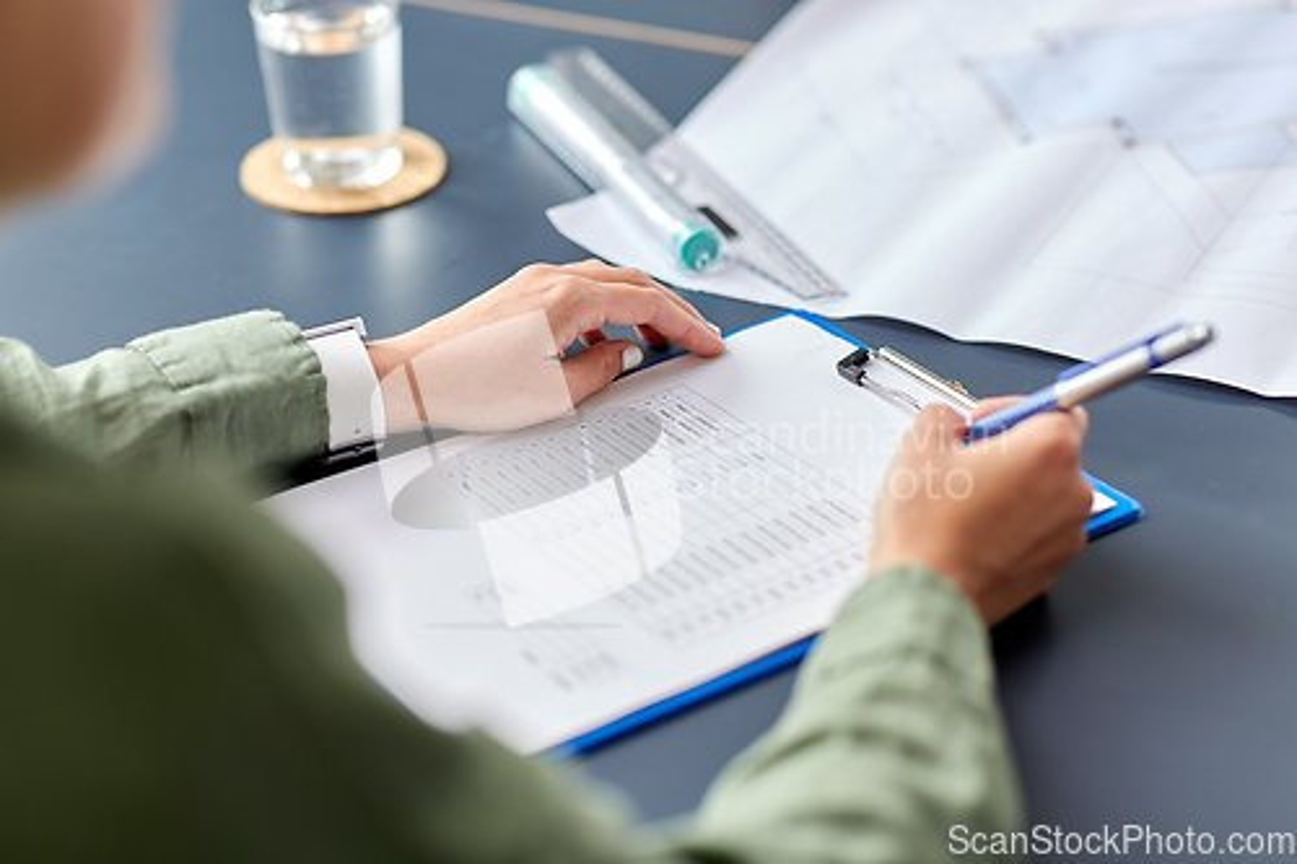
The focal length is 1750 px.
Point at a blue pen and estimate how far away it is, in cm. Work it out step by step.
Position in the image: (1095, 377)
Endpoints: (966, 437), (1210, 328)
Apparent size = √((1210 − 966)² + (437 − 328)²) = 267 px
True size ≈ 9.8 cm
Depth = focal length × true size / apparent size = 1750 × 9.8 / 267 = 64.2 cm
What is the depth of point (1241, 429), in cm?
75.3
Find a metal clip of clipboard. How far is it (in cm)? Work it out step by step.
Position in the image: (906, 372)
Endpoints: (839, 361), (976, 403)
Apparent size = √((976 − 839)² + (403 − 361)²) = 143 px
True size ≈ 6.3 cm
Depth = focal length × true size / apparent size = 1750 × 6.3 / 143 = 77.1 cm
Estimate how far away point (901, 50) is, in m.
1.055
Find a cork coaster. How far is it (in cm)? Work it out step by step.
Position in the image: (343, 201)
Endpoints: (245, 188), (444, 175)
Apparent size = √((444 − 245)² + (188 − 175)²) = 199 px
True size ≈ 10.9 cm
Depth = focal length × true size / apparent size = 1750 × 10.9 / 199 = 95.9 cm
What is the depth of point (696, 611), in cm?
64.2
